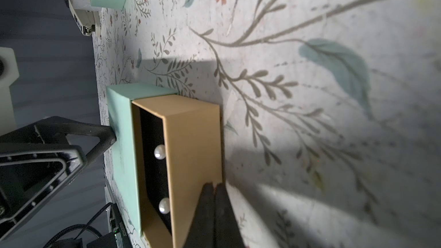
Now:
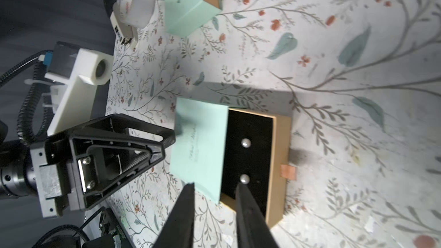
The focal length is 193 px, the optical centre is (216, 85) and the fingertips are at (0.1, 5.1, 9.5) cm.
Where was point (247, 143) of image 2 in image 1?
[161, 154]
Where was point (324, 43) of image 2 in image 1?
out of view
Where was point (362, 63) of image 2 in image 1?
out of view
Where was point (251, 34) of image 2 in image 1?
out of view
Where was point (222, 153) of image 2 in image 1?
[135, 167]
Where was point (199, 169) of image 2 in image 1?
[125, 185]
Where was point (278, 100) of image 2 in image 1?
[202, 72]
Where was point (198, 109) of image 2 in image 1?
[113, 104]
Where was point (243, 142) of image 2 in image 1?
[156, 151]
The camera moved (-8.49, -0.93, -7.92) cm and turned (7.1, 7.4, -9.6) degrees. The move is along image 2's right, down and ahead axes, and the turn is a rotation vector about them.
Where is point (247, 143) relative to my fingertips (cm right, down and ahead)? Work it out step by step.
In image 1: (161, 154)
Lens distortion: small
Without the rotation = (161, 154) rotated by (-7.1, -7.4, 9.6) degrees = (115, 173)
Disparity in x = 115 - 247 = -132 px
Pixels from centre = 115 - 216 = -101 px
Depth = (focal length * move right - pixels from centre * move ahead) / disparity = (193 * (-8.49) - (-101) * (-7.92)) / (-132) = (-1638.57 - 799.92) / (-132) = -2438.49 / (-132) = 18.5 cm
Right of the camera ≈ 3.0 cm
Down from the camera ≈ 5.3 cm
From the fingertips = (right, down, depth) - fingertips = (3.0, 5.3, 18.5) - (0.1, 5.1, 9.5) = (2.9, 0.2, 9.0) cm
Between the fingers? no
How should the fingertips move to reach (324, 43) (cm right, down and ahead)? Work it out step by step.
In image 1: out of view, so can't triangulate
Depth ≈ 16.9 cm
Right of the camera ≈ 9.4 cm
Down from the camera ≈ -3.4 cm
From the fingertips = (right, down, depth) - fingertips = (9.4, -3.4, 16.9) - (0.1, 5.1, 9.5) = (9.3, -8.5, 7.4) cm
Between the fingers? no
